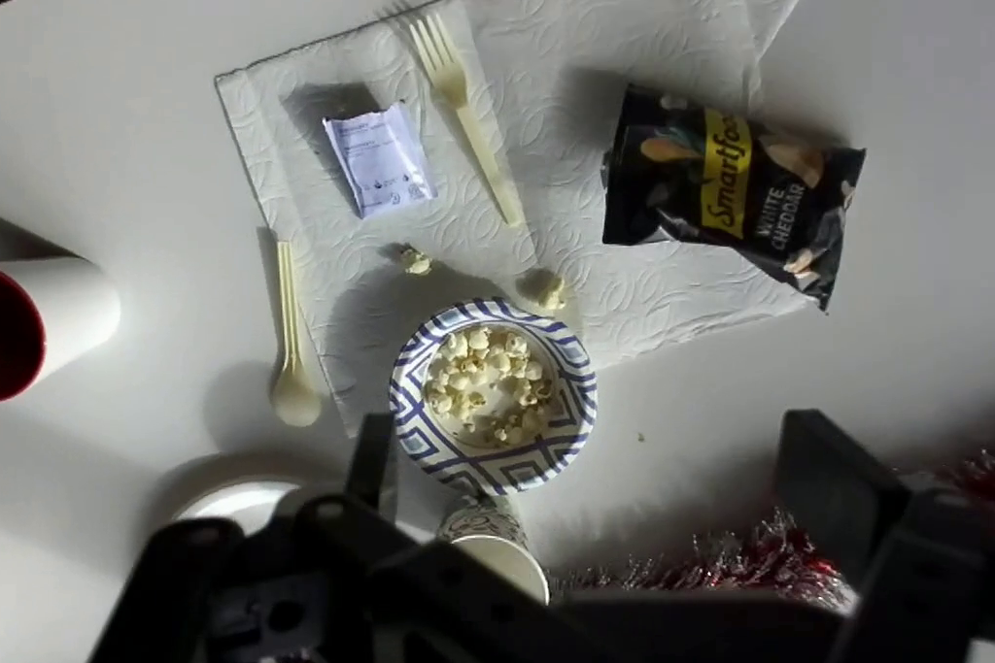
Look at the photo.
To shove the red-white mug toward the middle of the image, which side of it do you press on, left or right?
Left.
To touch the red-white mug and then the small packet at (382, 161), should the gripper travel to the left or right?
Right.
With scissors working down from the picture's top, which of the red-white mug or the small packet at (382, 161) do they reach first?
The small packet.
